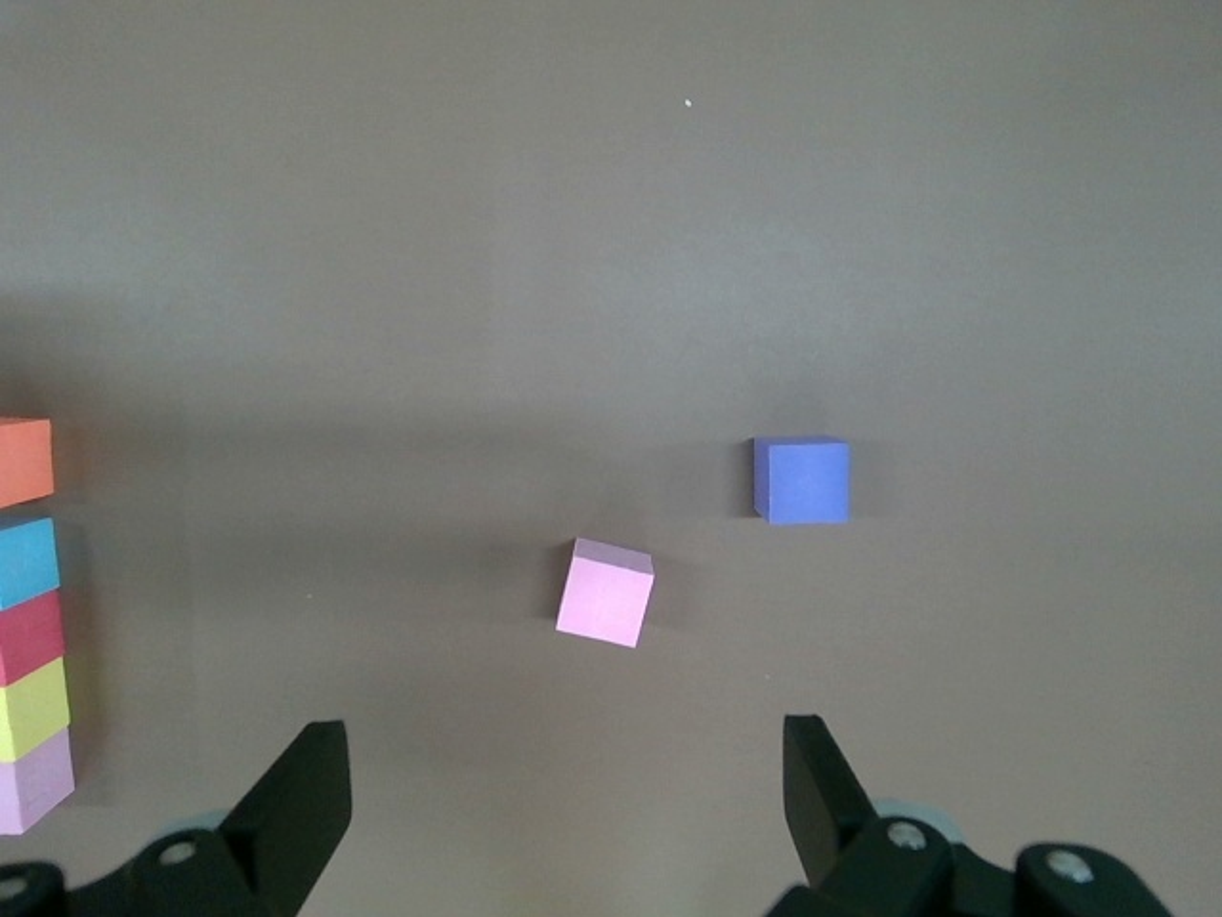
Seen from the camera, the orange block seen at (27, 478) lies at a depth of 57.2 cm.
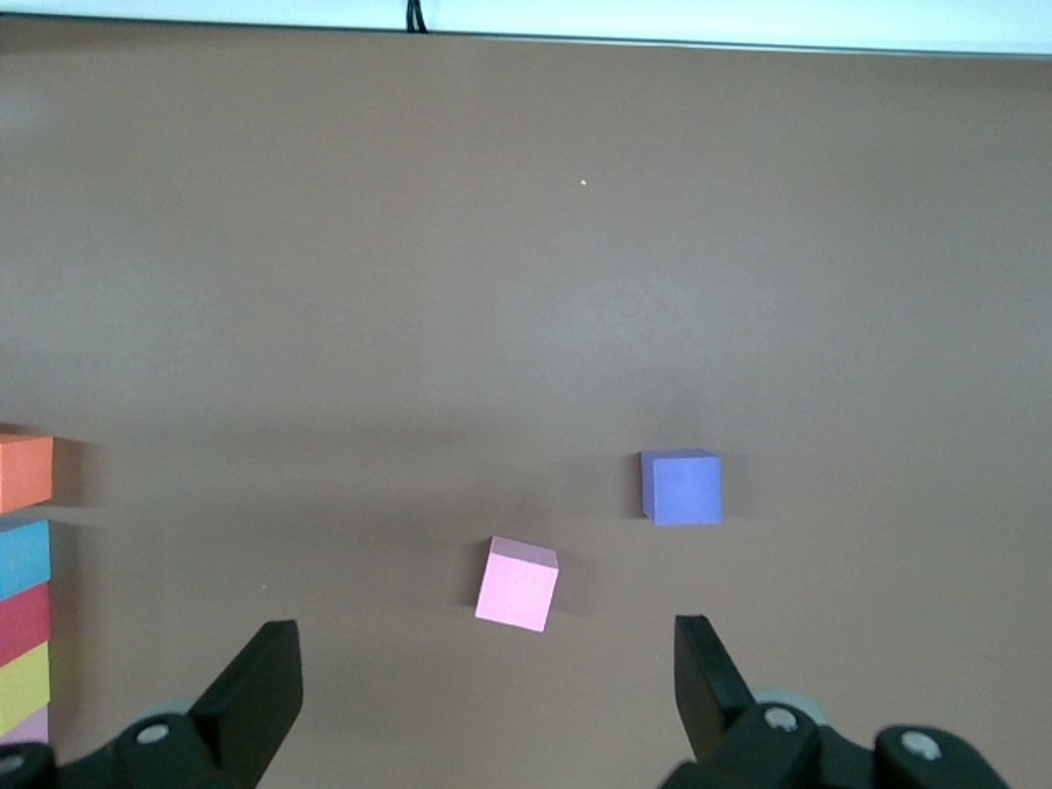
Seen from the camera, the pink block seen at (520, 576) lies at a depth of 56.8 cm.
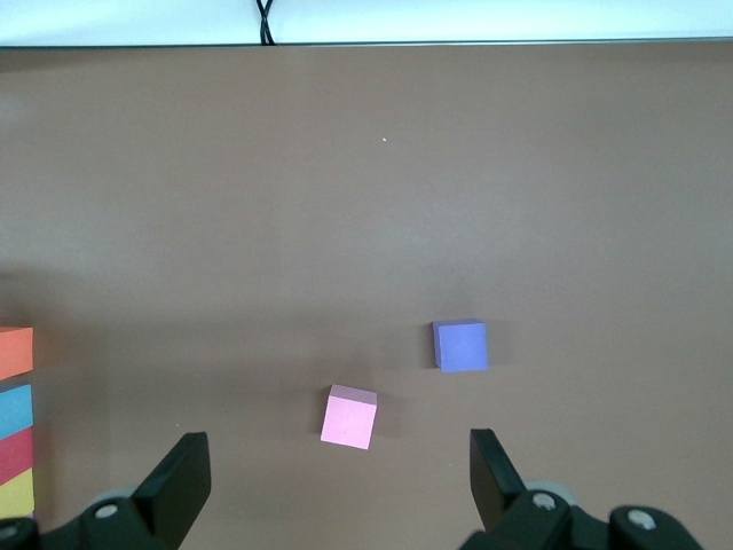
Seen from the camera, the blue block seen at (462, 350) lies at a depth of 56.4 cm.
